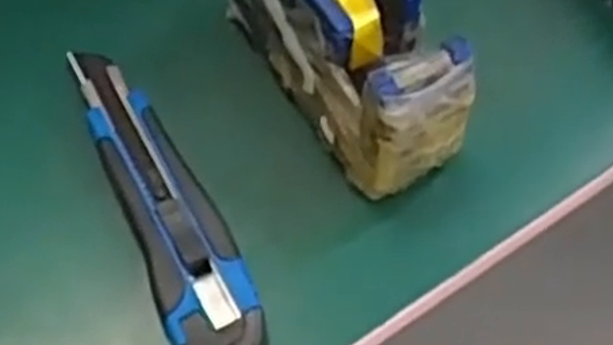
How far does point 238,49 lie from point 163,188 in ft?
0.292

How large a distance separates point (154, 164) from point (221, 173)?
0.030 metres

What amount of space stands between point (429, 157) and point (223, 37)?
12.4cm

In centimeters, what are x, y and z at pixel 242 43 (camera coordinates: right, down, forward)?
(-3.1, -6.3, 48.4)

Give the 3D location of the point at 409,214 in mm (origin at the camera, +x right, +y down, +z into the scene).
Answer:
(47, 19, 449)

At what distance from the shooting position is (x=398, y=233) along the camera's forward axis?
1.465ft

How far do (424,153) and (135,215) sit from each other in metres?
0.127

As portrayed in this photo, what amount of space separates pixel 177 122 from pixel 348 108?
3.51 inches

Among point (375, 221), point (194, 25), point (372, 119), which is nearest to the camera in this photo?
point (372, 119)

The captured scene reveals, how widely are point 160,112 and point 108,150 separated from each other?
0.106ft

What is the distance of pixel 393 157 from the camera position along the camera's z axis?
41.4 centimetres

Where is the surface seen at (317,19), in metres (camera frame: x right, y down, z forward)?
(0.004, -0.063, 0.408)

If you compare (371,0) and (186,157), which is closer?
(371,0)

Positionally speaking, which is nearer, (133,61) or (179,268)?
(179,268)

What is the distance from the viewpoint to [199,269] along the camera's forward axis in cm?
41.3

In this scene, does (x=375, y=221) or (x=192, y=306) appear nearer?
(x=192, y=306)

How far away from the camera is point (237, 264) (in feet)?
1.358

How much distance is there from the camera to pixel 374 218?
444 millimetres

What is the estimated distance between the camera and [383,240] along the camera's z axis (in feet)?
1.459

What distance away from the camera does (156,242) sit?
16.28 inches

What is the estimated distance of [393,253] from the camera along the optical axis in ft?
1.463

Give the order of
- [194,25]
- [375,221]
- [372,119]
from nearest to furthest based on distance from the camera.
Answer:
[372,119] < [375,221] < [194,25]

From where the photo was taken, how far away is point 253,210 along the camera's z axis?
0.444 metres
